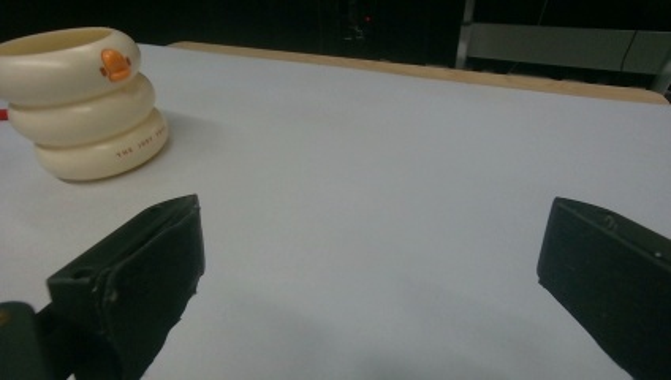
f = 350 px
What's the depth of the holder at [86, 102] in this frame?
The range from the camera to the holder at [86, 102] is 0.245m.
What's the depth of the spot at pixel [353, 214] in this frame?
The range from the camera to the spot at pixel [353, 214] is 0.232m.
What's the depth of the spot at pixel [231, 87] in this frame?
The range from the camera to the spot at pixel [231, 87] is 0.429m.
